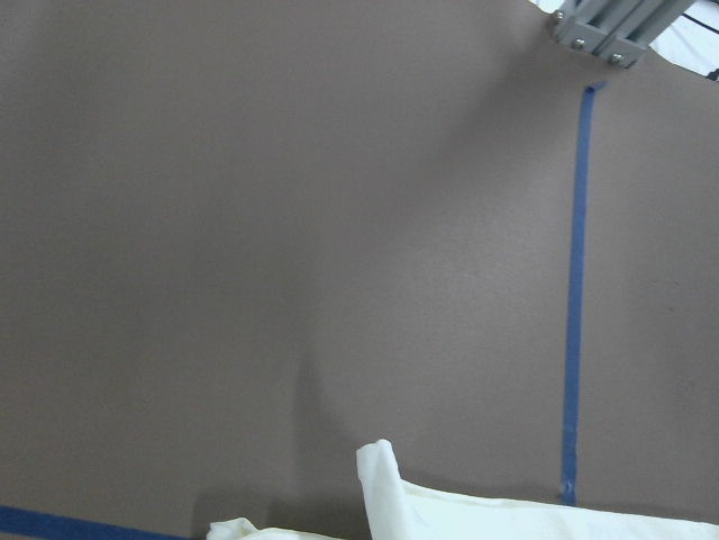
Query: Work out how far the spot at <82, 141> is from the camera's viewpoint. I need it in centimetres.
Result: 28.5 centimetres.
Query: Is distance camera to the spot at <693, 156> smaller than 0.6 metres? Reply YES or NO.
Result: YES.
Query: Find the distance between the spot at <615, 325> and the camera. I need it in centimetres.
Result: 33.6 centimetres.
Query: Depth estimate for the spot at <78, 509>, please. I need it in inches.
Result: 9.1 inches.
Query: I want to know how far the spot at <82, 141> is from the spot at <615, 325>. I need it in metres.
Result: 0.336 metres.
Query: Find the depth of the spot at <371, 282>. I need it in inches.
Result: 11.8 inches.
